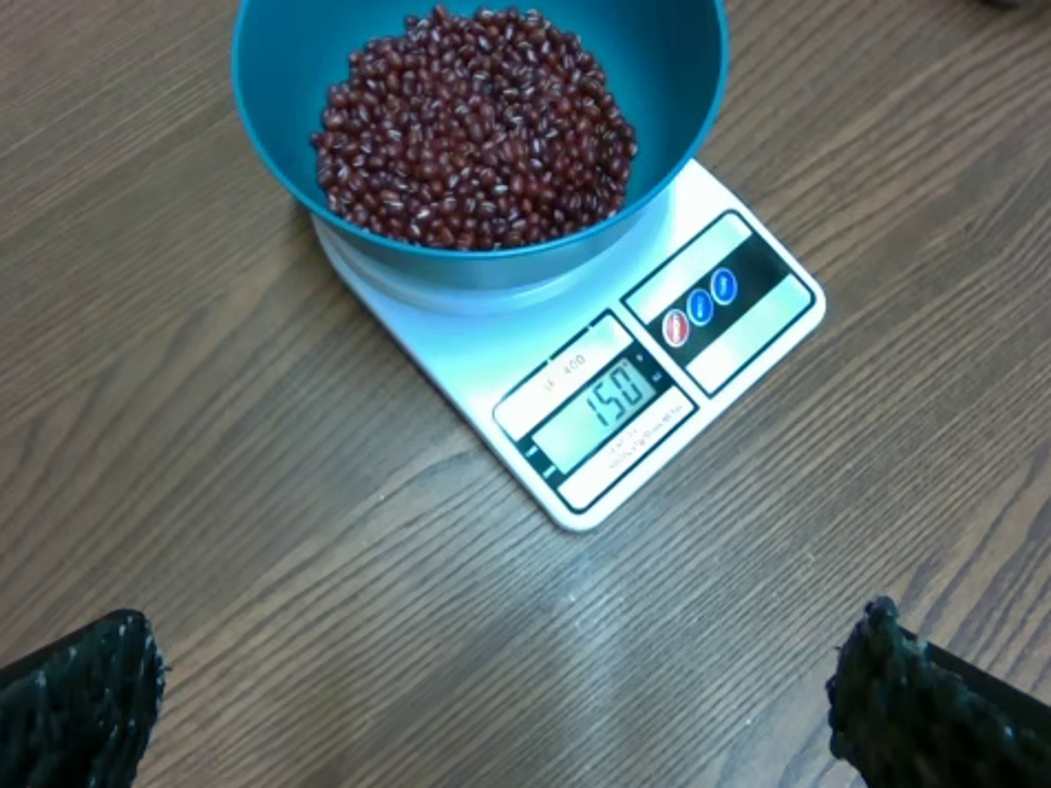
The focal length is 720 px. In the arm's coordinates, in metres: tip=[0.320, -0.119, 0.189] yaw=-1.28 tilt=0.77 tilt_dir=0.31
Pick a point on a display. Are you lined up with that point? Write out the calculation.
Display: at (597, 398)
Going straight down, the gripper lands at: (517, 641)
Error right in the image: about 0.032 m
Error up in the image: about 0.094 m
Image right, in the arm's axes = (cos(yaw), sin(yaw)) = (cos(-1.28), sin(-1.28)) = (0.287, -0.958)
Image up, in the arm's axes = (-sin(yaw), cos(yaw)) = (0.958, 0.287)
Move = error right * image right + error up * image up = 0.032 * (0.287, -0.958) + 0.094 * (0.958, 0.287) = (0.099, -0.004) m
New position = tip + move = (0.320, -0.119) + (0.099, -0.004) = (0.419, -0.123) m
Length of the move = sqrt(0.099^2 + (-0.004)^2) = 0.099 m
Lined up (within 0.02 m)? 0.099 >= 0.02, so no
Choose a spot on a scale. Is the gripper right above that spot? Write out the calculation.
Scale: at (663, 376)
Going straight down, the gripper lands at: (517, 641)
Error right in the image: about 0.060 m
Error up in the image: about 0.104 m
Image right, in the arm's axes = (cos(yaw), sin(yaw)) = (cos(-1.28), sin(-1.28)) = (0.287, -0.958)
Image up, in the arm's axes = (-sin(yaw), cos(yaw)) = (0.958, 0.287)
Move = error right * image right + error up * image up = 0.060 * (0.287, -0.958) + 0.104 * (0.958, 0.287) = (0.117, -0.028) m
New position = tip + move = (0.320, -0.119) + (0.117, -0.028) = (0.437, -0.147) m
Length of the move = sqrt(0.117^2 + (-0.028)^2) = 0.120 m
Lined up (within 0.02 m)? 0.120 >= 0.02, so no
